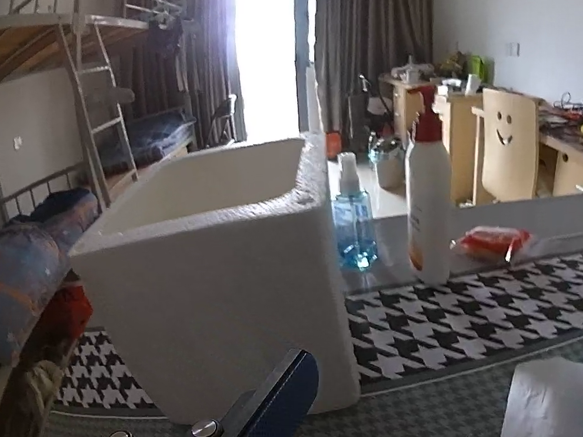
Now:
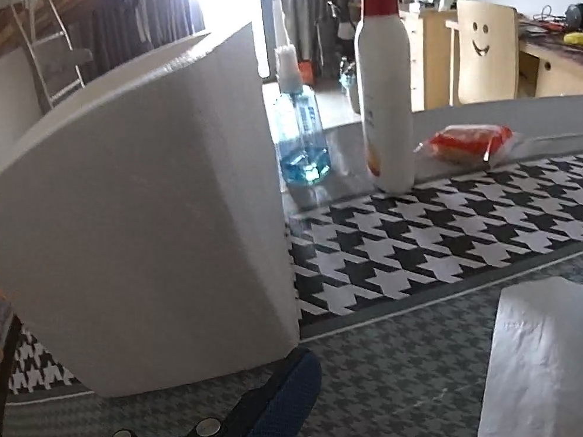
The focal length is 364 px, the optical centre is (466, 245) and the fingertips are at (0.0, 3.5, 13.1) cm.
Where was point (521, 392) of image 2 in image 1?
[527, 435]
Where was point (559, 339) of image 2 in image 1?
[556, 400]
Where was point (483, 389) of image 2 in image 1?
[499, 435]
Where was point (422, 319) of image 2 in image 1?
[455, 384]
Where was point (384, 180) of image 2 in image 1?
[424, 274]
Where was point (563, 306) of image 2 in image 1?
[562, 378]
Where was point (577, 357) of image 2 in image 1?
[568, 413]
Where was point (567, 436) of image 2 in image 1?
out of view
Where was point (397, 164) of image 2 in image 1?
[436, 261]
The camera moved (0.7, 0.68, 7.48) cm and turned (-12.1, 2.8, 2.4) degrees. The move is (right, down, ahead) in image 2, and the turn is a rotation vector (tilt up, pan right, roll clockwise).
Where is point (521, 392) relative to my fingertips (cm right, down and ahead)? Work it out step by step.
Match in image 1: (527, 435)
Lens distortion: too large to triangulate
Estimated depth ≈ 15.9 cm
Right of the camera ≈ 2.6 cm
Down from the camera ≈ 6.8 cm
Offset = (right, down, depth) − fingertips = (2.6, 6.8, 15.9) − (0.0, 3.5, 13.1) = (2.6, 3.3, 2.8) cm
Between the fingers? no
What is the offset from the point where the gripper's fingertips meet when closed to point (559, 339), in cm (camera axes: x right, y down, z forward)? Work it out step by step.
Match in image 1: (556, 400)
Lens distortion: too large to triangulate
Estimated depth ≈ 17.5 cm
Right of the camera ≈ 4.7 cm
Down from the camera ≈ 4.7 cm
Offset = (right, down, depth) − fingertips = (4.7, 4.7, 17.5) − (0.0, 3.5, 13.1) = (4.7, 1.2, 4.4) cm
Between the fingers? no
